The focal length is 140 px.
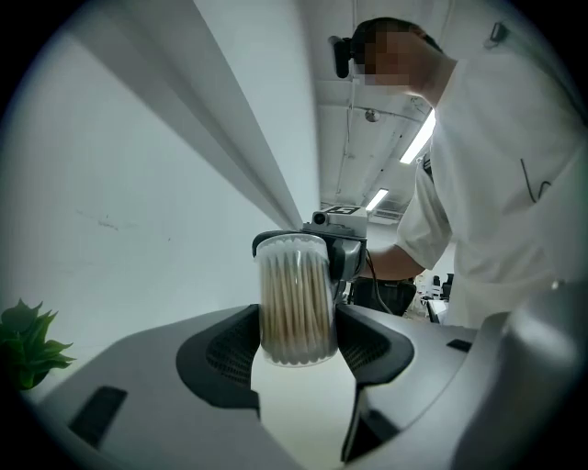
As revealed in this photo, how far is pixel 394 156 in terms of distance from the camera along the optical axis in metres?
2.270

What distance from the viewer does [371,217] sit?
14.747ft

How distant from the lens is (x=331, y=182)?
11.393 feet

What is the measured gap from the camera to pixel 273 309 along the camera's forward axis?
93 millimetres

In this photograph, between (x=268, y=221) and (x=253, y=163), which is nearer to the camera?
(x=253, y=163)

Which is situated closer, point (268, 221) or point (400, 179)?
point (268, 221)

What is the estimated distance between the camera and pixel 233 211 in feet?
2.029

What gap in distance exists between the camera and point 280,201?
1.092 metres

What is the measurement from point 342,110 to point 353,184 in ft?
7.308

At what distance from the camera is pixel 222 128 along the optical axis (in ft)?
1.382

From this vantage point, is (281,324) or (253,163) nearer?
(281,324)

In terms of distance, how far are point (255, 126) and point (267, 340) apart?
1.905 feet

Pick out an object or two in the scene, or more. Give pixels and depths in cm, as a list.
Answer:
- lid (290, 243): 10.0 cm
- cotton swab container (295, 302): 9.2 cm

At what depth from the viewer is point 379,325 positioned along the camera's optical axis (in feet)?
0.218

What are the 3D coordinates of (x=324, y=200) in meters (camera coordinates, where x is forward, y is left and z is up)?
(4.533, -0.988, 1.214)

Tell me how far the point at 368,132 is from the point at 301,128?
1826 mm

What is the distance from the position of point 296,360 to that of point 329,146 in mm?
2960

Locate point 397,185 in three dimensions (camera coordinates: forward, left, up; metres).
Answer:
(3.077, -2.692, 1.345)
